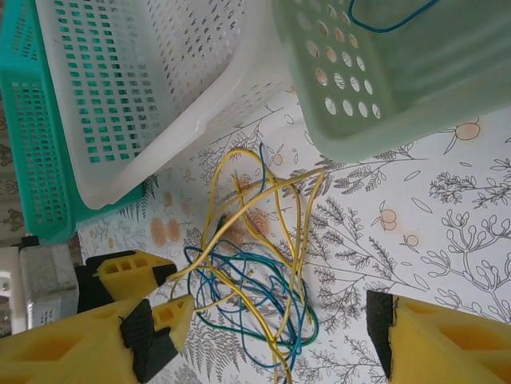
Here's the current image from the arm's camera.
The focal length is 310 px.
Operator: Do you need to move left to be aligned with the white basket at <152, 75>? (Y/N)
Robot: Y
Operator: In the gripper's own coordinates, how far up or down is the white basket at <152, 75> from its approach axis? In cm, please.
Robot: The up/down move of the end effector in its own frame that lines it up with the white basket at <152, 75> is 4.2 cm up.
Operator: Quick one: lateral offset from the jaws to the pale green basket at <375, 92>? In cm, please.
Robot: 6.9 cm to the right to line up with the pale green basket at <375, 92>.
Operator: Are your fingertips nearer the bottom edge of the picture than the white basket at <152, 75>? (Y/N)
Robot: Y.
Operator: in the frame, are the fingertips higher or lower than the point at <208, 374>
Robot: In the frame, the fingertips appear higher than the point at <208, 374>.
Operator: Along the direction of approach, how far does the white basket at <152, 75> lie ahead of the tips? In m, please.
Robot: 0.310 m or so.
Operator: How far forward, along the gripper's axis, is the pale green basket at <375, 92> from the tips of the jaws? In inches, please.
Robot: Around 4.7 in forward.
